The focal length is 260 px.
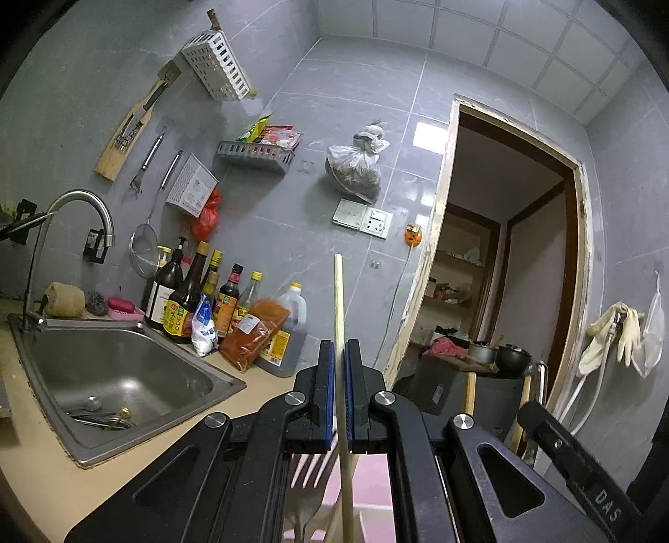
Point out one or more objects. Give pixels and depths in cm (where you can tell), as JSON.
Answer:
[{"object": "tap", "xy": [85, 194]}, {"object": "steel sink", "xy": [197, 372], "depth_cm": 47.3}, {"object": "thin wooden chopstick", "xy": [339, 301]}]

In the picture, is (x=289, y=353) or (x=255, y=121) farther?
(x=255, y=121)

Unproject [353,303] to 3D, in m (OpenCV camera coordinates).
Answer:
(0.052, 0.062, 0.743)

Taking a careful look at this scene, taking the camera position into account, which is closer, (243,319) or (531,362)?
(243,319)

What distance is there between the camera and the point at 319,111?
84.7cm

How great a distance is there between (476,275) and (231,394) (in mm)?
2123

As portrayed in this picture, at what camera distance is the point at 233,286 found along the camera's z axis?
0.730 m

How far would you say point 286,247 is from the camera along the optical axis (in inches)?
30.79

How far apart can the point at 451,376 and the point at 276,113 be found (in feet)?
4.559

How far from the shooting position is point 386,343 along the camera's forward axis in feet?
2.378

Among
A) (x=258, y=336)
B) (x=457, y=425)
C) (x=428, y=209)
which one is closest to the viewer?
(x=457, y=425)

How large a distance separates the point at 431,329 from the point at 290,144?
173.9 centimetres

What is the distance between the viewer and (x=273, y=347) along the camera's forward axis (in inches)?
25.24

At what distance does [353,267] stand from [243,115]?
71.8 centimetres

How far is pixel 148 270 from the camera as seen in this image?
591 mm

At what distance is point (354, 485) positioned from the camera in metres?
0.264

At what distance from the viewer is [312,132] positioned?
835 mm

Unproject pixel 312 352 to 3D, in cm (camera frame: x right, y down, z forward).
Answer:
(-6.7, 20.6, 73.3)
